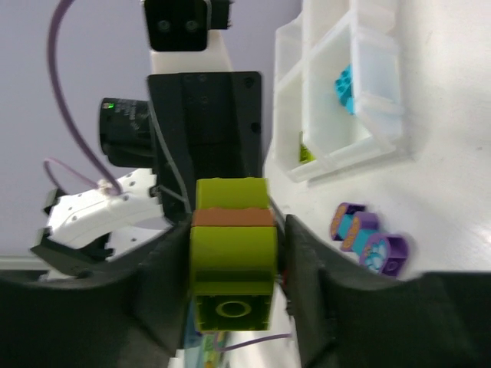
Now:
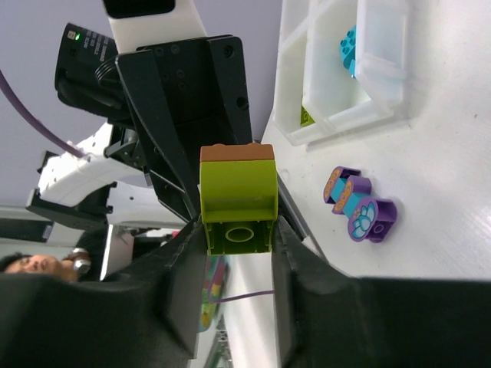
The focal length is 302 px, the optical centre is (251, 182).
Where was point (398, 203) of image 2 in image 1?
[409, 238]
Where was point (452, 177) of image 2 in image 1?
[463, 210]
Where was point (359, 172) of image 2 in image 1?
[365, 208]
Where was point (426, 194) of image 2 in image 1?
[438, 228]
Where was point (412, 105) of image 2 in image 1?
[413, 139]
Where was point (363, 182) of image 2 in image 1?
[370, 217]
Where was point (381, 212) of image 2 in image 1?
[393, 249]
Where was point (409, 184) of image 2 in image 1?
[418, 218]
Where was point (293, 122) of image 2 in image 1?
[292, 159]
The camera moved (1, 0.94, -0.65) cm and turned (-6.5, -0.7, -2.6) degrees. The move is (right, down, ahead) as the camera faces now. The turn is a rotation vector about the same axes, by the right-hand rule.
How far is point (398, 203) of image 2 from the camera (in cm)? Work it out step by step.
Match in image 1: (409, 238)
Lens distortion: small
With the camera's turn undone = (409, 238) rotated by (6.5, 0.7, 2.6) degrees = (409, 210)
Disparity in x = 409 − 398 = 11 px
Pixels from centre = 409 − 251 = 158 px
Depth = (focal length × move right − pixels from centre × move ahead) ÷ disparity = (302 × 1 − 158 × (-0.65)) ÷ 11 = (302 − (-102.7)) ÷ 11 = 404.7 ÷ 11 = 36.8 cm
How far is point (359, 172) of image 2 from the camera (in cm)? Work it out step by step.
Match in image 1: (365, 208)
Lens distortion: small
With the camera's turn undone = (365, 208) rotated by (6.5, 0.7, 2.6) degrees = (368, 179)
Disparity in x = 368 − 359 = 9 px, too small to triangulate
Estimated depth ≈ 44.0 cm
